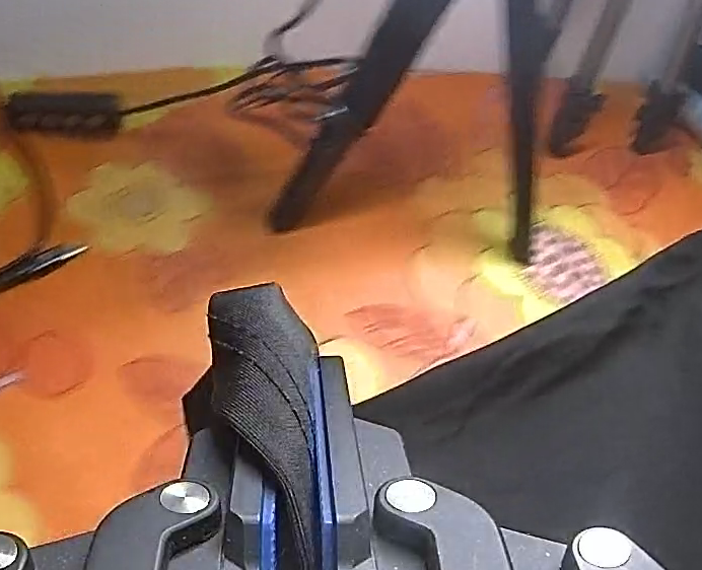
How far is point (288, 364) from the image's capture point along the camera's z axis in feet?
0.372

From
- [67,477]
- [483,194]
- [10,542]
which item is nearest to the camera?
[10,542]

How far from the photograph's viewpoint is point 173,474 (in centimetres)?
20.9

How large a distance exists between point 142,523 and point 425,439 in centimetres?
16.6

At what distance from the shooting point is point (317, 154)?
0.877ft

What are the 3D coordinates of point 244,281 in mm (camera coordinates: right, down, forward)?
(-46, -1, 272)

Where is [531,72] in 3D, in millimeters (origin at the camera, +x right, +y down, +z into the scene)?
(76, -86, 241)

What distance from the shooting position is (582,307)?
0.279m

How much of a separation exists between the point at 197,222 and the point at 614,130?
1.014 feet

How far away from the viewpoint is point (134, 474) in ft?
0.677

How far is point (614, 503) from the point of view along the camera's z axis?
22.9 cm

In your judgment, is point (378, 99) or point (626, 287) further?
point (626, 287)

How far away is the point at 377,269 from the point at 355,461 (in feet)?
0.667

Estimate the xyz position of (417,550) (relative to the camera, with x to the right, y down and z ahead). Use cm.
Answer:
(0.9, 3.5, 7.8)

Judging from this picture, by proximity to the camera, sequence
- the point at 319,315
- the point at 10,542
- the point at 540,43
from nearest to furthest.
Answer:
the point at 10,542 < the point at 540,43 < the point at 319,315

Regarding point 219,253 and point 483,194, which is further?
point 483,194

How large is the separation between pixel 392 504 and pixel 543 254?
0.260 metres

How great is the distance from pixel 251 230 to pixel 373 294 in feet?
0.215

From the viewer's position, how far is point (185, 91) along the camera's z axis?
1.147 feet

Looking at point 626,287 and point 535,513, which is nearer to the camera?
point 535,513

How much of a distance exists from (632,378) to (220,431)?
9.02 inches

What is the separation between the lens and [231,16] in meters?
0.346

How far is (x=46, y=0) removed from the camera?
297 millimetres
